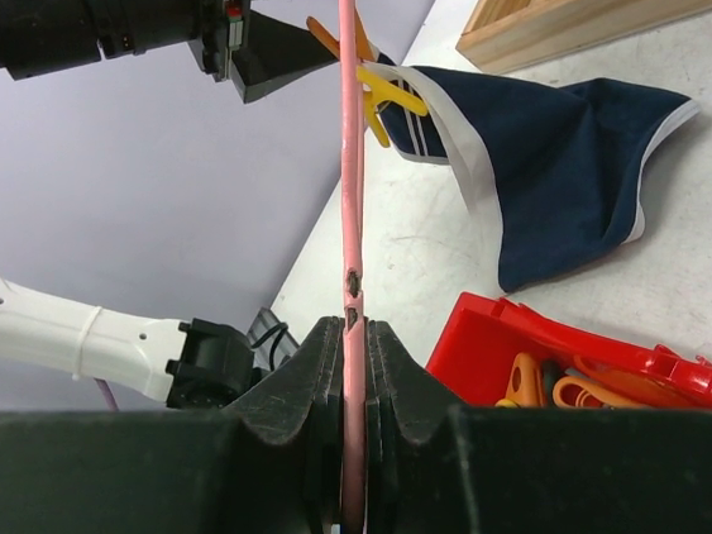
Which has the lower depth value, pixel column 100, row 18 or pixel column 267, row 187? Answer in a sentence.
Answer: Of pixel column 100, row 18 and pixel column 267, row 187, the one in front from the camera's view is pixel column 100, row 18.
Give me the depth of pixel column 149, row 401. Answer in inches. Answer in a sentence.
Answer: Pixel column 149, row 401 sits 29.8 inches from the camera.
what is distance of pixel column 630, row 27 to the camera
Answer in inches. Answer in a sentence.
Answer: The distance between the lens and pixel column 630, row 27 is 14.5 inches.
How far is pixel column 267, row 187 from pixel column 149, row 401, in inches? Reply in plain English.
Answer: Straight-line distance, pixel column 267, row 187 to pixel column 149, row 401: 14.6 inches.
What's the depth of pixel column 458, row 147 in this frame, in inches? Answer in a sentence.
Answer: Relative to the camera, pixel column 458, row 147 sits at a depth of 12.3 inches.
